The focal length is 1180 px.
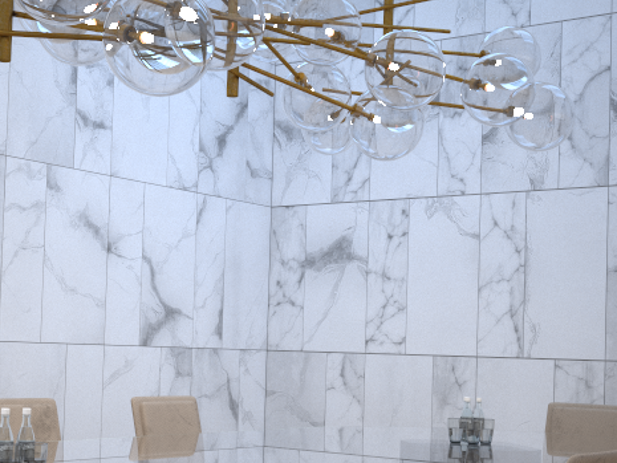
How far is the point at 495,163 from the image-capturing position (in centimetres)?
912

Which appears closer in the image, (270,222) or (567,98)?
(567,98)

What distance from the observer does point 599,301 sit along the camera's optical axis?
854cm

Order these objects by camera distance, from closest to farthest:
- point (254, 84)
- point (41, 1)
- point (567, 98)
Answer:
point (41, 1), point (254, 84), point (567, 98)

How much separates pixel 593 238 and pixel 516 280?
0.66 metres

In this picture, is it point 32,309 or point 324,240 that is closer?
point 32,309

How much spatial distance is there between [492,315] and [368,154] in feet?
15.6

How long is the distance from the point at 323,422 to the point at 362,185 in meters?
2.00

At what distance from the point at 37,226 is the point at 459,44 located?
3621 mm

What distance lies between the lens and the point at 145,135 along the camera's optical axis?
354 inches

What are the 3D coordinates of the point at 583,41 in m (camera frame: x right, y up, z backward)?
(2.00, 1.38, -8.82)

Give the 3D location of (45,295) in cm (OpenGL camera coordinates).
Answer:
(-183, -44, -809)

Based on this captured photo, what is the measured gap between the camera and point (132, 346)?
878 centimetres

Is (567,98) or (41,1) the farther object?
(567,98)

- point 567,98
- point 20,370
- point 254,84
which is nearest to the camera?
point 254,84

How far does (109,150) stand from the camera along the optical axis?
867 cm

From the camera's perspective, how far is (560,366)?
8.65 meters

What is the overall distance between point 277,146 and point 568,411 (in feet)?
13.9

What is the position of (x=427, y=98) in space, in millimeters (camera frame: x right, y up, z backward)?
(414, 461, -4177)

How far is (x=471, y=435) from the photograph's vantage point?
5495 mm

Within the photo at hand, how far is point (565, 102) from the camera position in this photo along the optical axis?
481cm

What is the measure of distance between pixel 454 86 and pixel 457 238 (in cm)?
119

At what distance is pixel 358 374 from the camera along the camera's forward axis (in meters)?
9.61
